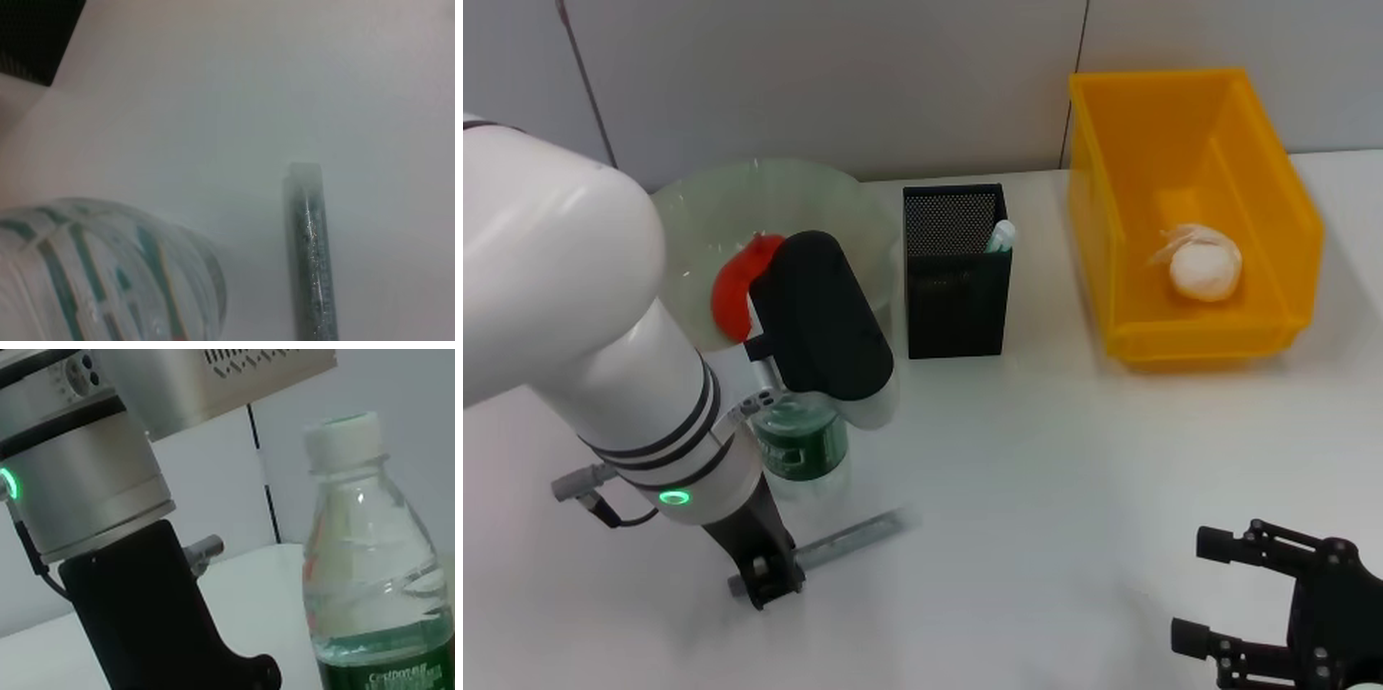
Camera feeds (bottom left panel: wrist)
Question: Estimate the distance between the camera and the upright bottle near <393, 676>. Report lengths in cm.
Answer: About 40.0 cm.

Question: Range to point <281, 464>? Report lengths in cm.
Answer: The depth is 103.0 cm.

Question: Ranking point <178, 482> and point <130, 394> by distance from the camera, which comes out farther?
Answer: Farther: point <178, 482>

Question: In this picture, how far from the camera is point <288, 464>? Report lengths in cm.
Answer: 101.9 cm or so.

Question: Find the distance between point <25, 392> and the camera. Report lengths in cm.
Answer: About 35.9 cm from the camera.

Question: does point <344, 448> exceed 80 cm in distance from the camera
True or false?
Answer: false

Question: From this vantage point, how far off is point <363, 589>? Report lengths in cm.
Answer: Around 39.9 cm.

